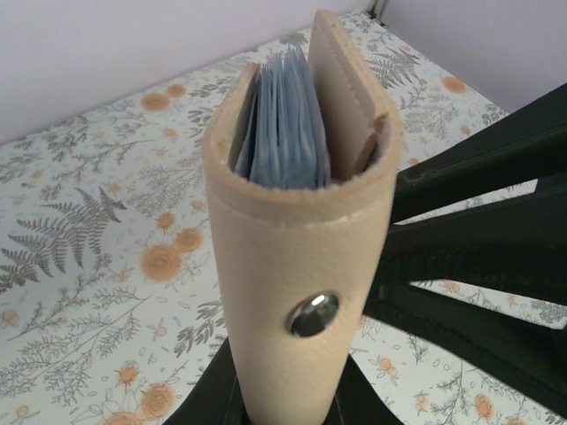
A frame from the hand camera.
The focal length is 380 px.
What's the camera's distance to pixel (11, 82) (cm)? Round it.
44 cm.

What's the additional depth of pixel (549, 46) compared with pixel (267, 321) (cm)? Round it.
61 cm.

How distant is pixel (11, 82) from pixel (66, 241) (cm)? Round it.
20 cm.

i need the depth for pixel (522, 344)
Answer in cm. Round it.
10 cm.

